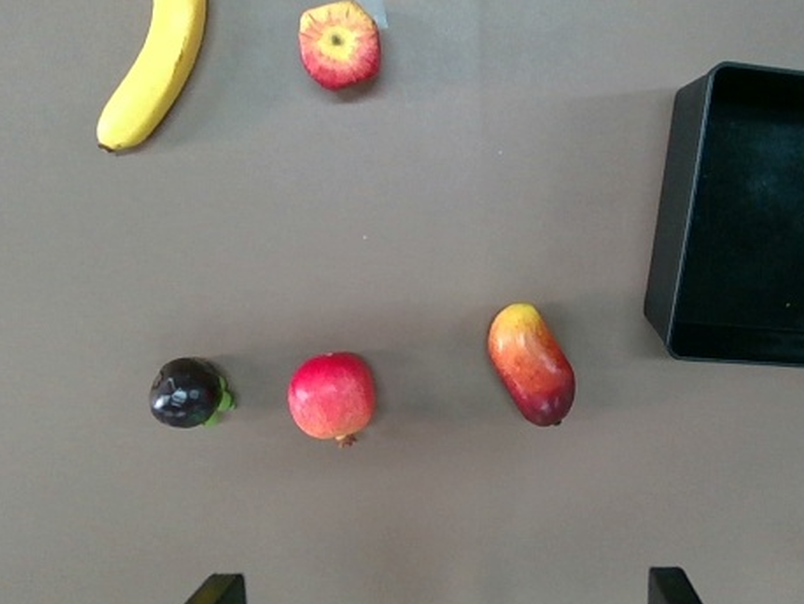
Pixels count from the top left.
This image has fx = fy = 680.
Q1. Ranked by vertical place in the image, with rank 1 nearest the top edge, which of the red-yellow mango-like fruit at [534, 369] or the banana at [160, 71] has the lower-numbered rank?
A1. the banana

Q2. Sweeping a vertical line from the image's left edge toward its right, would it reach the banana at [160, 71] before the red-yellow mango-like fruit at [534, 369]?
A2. yes

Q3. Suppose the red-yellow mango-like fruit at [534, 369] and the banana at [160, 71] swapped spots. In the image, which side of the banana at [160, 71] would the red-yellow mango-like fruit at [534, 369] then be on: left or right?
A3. left

